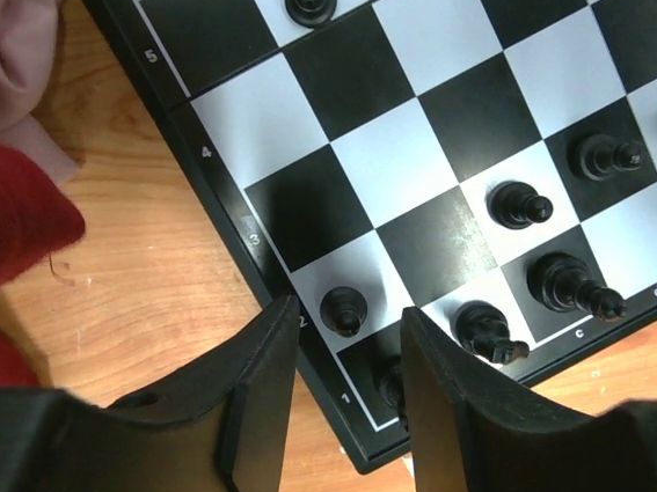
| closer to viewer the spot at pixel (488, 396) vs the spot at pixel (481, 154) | the spot at pixel (488, 396) |
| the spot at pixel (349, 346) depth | 171 mm |
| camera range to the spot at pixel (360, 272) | 168 mm |
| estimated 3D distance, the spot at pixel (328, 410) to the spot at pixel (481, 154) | 102 mm |
